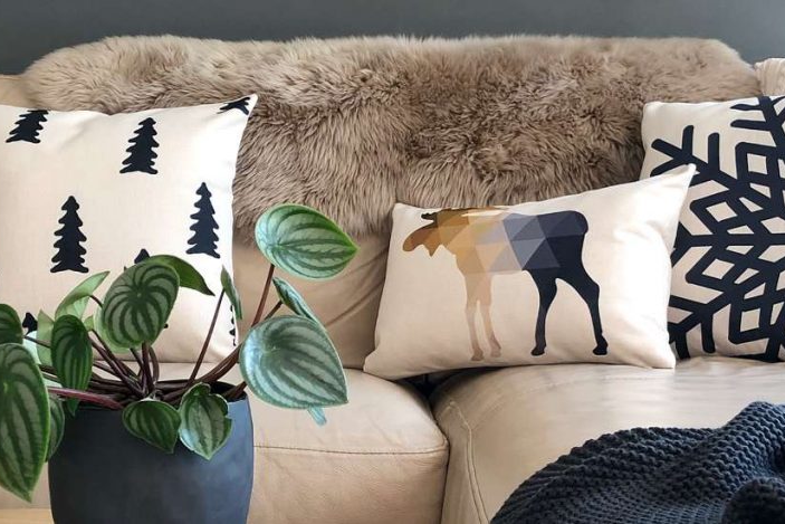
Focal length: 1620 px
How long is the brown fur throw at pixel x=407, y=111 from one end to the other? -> Approximately 1.22m
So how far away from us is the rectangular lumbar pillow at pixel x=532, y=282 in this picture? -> Approximately 2.46m
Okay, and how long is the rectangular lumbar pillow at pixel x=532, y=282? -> Approximately 0.45m
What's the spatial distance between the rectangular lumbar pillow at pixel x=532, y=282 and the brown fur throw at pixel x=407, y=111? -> Approximately 0.45m
